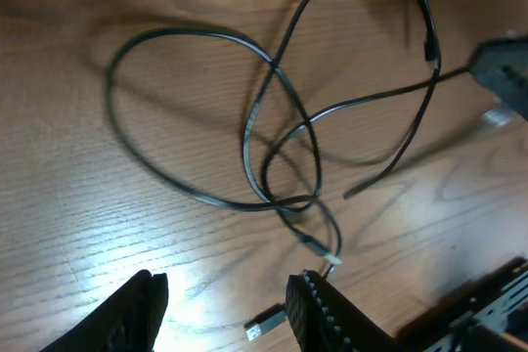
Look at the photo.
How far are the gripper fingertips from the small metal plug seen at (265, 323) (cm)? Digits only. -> 22.0
